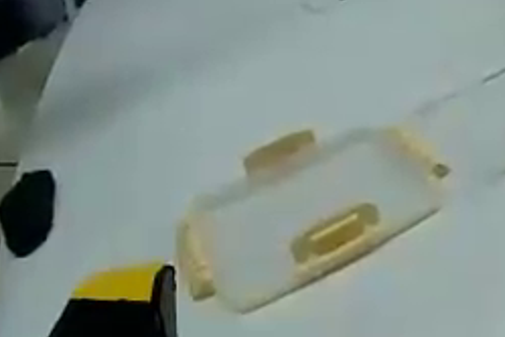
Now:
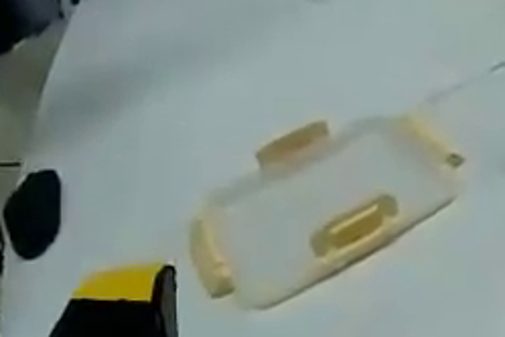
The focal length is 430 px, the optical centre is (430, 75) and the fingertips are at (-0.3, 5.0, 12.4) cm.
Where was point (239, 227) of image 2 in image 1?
[225, 231]
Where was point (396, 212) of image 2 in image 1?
[377, 220]
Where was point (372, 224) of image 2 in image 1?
[353, 232]
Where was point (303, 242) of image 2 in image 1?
[284, 248]
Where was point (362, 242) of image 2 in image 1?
[344, 249]
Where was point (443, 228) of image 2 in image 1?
[429, 237]
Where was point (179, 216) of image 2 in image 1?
[168, 219]
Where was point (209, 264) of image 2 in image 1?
[193, 267]
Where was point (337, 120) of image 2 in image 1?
[325, 130]
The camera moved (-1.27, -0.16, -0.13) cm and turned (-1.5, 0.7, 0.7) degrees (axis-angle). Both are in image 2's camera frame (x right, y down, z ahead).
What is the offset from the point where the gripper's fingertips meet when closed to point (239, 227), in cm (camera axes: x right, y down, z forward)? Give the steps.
In image 1: (225, 231)
Lens distortion: too large to triangulate
Estimated depth ~ 27.1 cm
Right of the camera ~ -13.6 cm
Down from the camera ~ 10.8 cm
Offset = (right, down, depth) - fingertips = (-13.6, 10.8, 27.1) - (-0.3, 5.0, 12.4) = (-13.3, 5.8, 14.7) cm
Would the fingertips close on that exact spot? no
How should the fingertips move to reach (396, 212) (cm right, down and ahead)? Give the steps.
In image 1: (377, 220)
Lens distortion: small
Without the rotation = (377, 220) rotated by (1.5, -0.7, -0.7) degrees = (374, 208)
Parallax in x = 374 - 396 = -22 px
Pixels from centre = 374 - 430 = -56 px
Depth = (focal length * move right - pixels from centre * move ahead) / parallax = (430 * (-1.27) - (-56) * (-0.13)) / (-22) = (-546.1 - 7.28) / (-22) = -553.38 / (-22) = 25.2 cm
Right of the camera ~ -2.0 cm
Down from the camera ~ 8.2 cm
Offset = (right, down, depth) - fingertips = (-2.0, 8.2, 25.2) - (-0.3, 5.0, 12.4) = (-1.7, 3.2, 12.8) cm
Would the fingertips close on that exact spot? no
